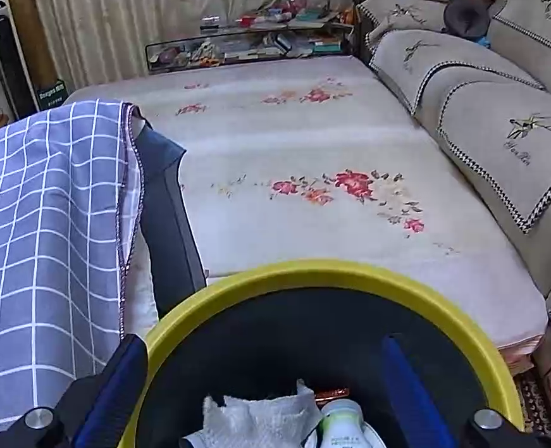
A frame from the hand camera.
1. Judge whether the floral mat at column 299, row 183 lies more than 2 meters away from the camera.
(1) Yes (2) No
2
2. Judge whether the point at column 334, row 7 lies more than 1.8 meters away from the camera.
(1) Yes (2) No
1
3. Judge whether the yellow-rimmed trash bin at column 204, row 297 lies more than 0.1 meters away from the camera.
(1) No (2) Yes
2
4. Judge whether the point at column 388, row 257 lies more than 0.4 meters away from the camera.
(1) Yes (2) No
1
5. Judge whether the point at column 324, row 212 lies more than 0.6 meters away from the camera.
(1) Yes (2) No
1
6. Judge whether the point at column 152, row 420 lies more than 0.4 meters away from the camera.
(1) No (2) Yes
1
